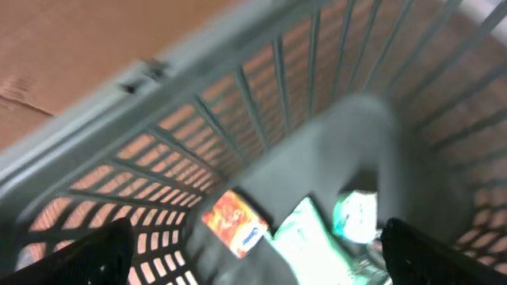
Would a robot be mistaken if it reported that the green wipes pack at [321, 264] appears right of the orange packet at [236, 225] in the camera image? no
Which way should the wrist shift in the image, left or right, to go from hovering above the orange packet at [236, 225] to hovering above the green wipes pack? right
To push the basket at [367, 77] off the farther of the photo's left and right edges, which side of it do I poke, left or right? right
